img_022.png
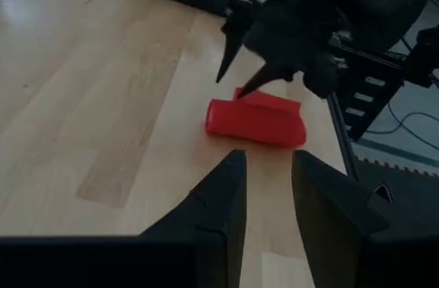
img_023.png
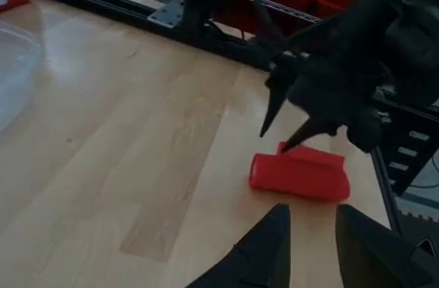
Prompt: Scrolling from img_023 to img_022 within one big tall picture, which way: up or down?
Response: down

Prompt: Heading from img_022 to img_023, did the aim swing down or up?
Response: up

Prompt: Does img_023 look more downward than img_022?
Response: no

